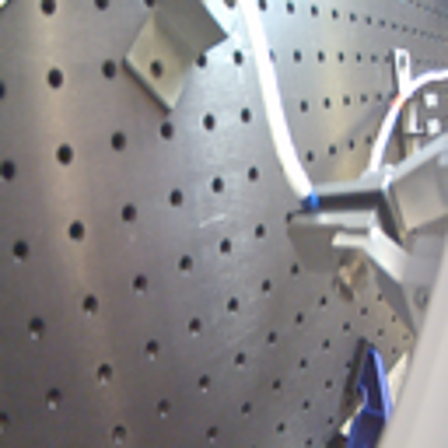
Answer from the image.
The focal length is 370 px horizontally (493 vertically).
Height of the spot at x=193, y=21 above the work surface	1.7cm
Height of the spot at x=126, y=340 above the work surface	0.0cm
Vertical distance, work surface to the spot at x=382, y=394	3.2cm
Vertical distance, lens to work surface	15.3cm
